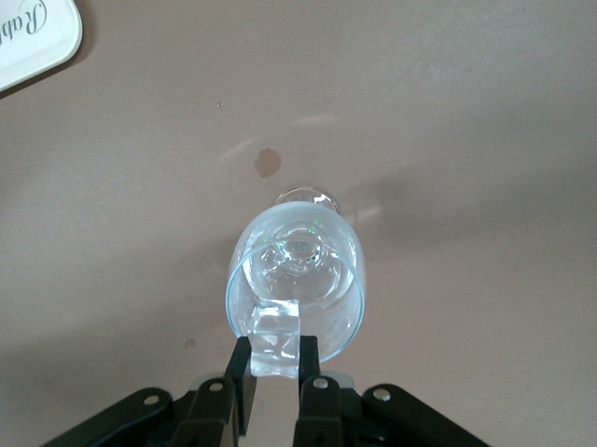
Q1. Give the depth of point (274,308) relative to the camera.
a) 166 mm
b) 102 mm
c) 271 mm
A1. a

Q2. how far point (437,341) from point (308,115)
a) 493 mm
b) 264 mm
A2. b

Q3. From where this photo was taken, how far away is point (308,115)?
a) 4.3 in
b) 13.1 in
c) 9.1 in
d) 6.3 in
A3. b

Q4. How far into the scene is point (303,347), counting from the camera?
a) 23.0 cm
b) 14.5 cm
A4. b

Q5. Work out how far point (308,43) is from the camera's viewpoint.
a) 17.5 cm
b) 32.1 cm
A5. b

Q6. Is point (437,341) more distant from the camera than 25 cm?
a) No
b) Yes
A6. b

